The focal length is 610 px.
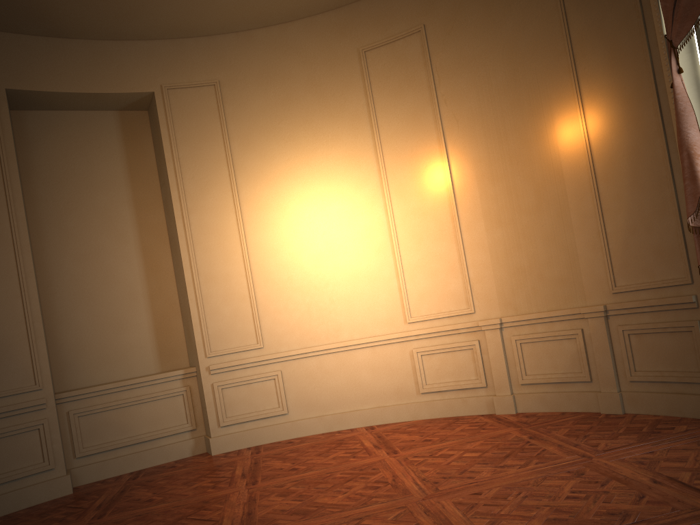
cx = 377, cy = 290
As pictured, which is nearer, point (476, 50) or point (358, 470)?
point (358, 470)

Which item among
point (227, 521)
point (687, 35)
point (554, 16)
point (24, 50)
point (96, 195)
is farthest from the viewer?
point (96, 195)

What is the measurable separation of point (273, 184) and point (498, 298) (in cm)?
259

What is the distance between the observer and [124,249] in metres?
6.38

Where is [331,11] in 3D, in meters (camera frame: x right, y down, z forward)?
(-0.47, -2.87, 6.22)

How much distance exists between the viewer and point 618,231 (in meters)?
4.75

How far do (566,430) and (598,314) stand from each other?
97 centimetres

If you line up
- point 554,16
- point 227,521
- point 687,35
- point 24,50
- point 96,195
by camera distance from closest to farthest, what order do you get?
point 227,521 → point 687,35 → point 554,16 → point 24,50 → point 96,195

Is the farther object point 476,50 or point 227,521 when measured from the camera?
point 476,50

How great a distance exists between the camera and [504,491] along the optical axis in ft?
11.6

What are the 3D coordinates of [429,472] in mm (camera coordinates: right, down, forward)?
(356, 1253, 4185)

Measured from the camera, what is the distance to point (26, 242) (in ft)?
18.0

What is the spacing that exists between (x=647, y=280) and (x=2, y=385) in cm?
537

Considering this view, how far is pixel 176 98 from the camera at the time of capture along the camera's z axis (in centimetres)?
622

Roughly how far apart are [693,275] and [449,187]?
235cm

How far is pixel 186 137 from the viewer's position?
622cm

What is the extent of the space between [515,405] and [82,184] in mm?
4863

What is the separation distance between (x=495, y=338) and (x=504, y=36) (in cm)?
270

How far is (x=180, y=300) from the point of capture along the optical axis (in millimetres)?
6500

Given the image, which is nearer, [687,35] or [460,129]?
[687,35]

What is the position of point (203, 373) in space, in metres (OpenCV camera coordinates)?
(-1.76, 0.84, 6.10)

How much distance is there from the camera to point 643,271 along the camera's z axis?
4614 mm

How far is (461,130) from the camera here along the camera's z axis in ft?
18.7
